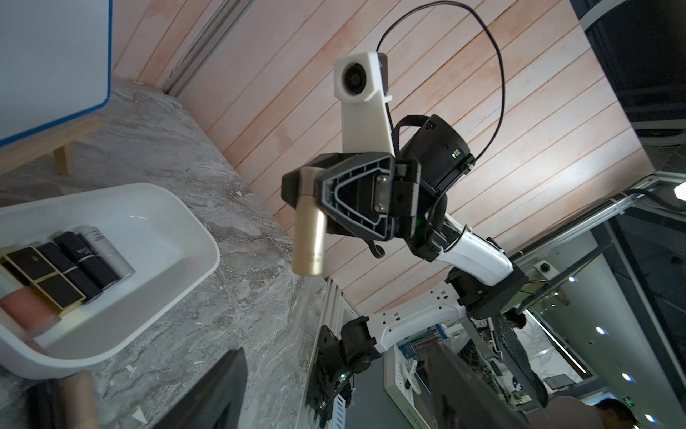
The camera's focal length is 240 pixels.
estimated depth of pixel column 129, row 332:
25 cm
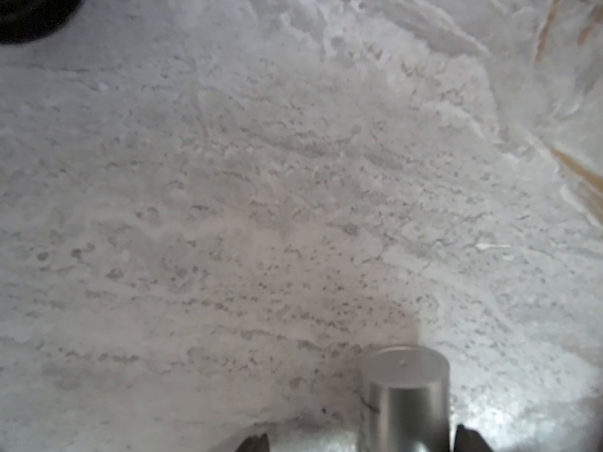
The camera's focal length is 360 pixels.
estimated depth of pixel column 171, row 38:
9 cm
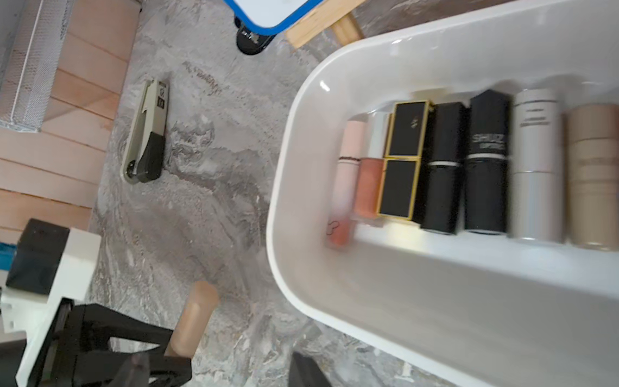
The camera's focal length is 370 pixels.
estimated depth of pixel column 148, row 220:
49 cm
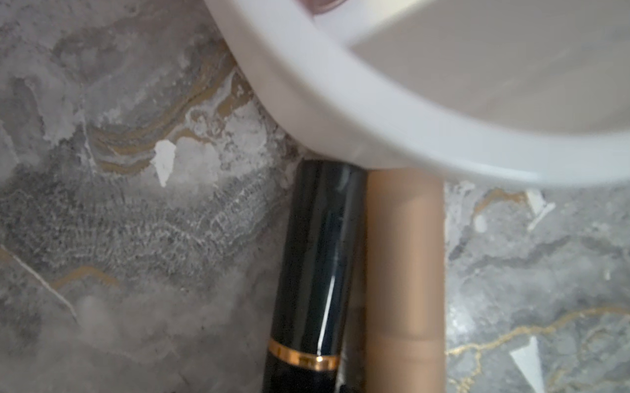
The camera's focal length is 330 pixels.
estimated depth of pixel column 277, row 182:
10 cm
